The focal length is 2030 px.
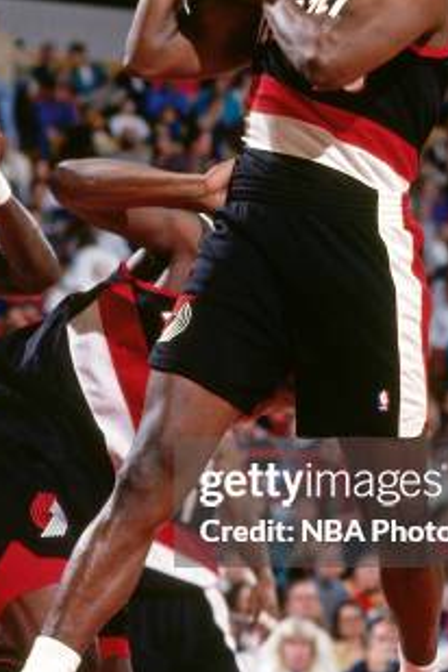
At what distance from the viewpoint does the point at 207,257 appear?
477 cm

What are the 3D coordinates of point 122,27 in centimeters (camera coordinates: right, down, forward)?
(-102, -310, 2035)

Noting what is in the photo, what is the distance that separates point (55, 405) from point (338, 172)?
3.73 ft

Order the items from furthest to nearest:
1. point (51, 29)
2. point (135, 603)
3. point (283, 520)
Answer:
point (51, 29)
point (135, 603)
point (283, 520)

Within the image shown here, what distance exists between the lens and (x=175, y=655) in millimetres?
6823

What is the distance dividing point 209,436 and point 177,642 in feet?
7.77

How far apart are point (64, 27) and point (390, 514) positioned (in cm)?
1544

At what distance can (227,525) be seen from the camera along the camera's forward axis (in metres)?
5.58

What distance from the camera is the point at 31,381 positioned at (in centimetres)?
550

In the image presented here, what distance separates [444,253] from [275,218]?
11.2 metres

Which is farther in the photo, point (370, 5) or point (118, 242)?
point (118, 242)

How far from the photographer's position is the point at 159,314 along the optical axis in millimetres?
5675

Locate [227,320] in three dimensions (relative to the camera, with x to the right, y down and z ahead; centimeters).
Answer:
(1, -3, 465)

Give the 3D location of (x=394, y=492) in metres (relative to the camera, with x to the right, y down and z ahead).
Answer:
(0.42, 0.39, 5.03)

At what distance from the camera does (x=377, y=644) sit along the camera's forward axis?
9.69m

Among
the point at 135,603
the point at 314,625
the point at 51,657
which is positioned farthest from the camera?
the point at 314,625

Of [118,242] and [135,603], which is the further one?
[118,242]

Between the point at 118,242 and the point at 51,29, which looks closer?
the point at 118,242

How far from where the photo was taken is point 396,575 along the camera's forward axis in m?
5.06

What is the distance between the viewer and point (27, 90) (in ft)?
53.3

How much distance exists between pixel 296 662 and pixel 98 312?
4368 millimetres

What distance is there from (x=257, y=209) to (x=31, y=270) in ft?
2.91

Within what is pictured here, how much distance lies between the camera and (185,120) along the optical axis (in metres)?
16.5
